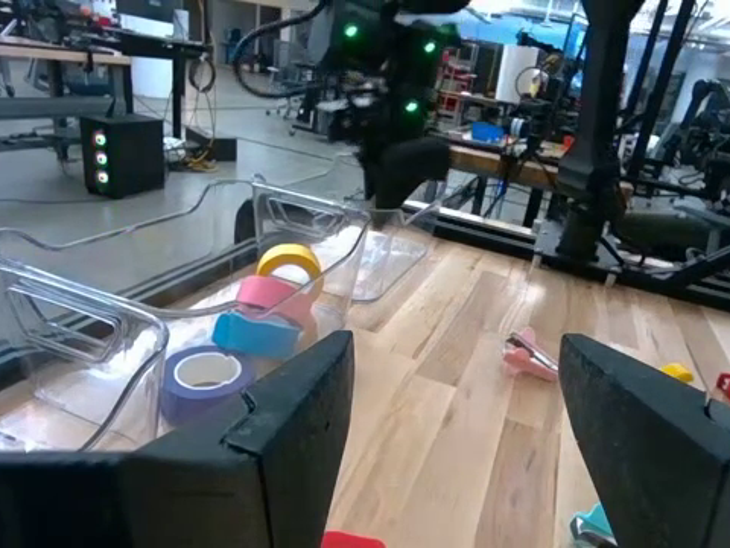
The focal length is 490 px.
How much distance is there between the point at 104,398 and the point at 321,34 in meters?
0.34

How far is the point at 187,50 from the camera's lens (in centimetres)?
402.1

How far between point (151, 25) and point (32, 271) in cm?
465.1

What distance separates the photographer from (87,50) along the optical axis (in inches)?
141.26

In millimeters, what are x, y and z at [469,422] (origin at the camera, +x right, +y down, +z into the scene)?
(80, 113, 369)

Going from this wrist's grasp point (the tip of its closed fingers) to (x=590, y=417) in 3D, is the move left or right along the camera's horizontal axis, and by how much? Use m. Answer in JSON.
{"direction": "right", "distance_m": 0.020}

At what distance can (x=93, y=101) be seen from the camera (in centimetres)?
370.5

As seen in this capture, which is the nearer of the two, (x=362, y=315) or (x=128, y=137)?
(x=362, y=315)

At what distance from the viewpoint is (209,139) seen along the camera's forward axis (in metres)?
4.75

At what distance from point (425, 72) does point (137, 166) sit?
11.741 ft

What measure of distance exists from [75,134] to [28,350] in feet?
13.30

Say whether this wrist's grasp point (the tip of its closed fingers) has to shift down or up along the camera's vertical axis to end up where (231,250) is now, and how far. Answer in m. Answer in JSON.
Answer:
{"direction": "up", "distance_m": 0.046}

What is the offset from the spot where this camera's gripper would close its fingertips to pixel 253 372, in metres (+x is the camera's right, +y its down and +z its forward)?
(-0.100, 0.050, 0.253)

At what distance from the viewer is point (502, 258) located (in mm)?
726

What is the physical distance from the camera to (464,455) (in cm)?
33.5

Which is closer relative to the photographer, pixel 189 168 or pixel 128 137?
pixel 128 137

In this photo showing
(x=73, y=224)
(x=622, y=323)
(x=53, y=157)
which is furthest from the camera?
(x=53, y=157)

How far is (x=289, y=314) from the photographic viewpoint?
0.41 metres

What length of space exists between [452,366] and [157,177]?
3.75 meters

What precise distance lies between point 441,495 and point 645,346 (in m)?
0.35

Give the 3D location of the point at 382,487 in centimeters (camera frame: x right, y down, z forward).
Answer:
(1.1, 13.2, 30.4)

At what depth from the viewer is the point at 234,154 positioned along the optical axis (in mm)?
4929

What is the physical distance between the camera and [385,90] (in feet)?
1.56

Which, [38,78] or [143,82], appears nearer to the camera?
[38,78]

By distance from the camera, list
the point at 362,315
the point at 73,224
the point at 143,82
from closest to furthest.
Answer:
1. the point at 362,315
2. the point at 73,224
3. the point at 143,82

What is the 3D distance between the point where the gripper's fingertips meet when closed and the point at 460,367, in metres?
0.34

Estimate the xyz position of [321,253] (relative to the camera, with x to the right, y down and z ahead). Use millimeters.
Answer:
(-50, -24, 598)
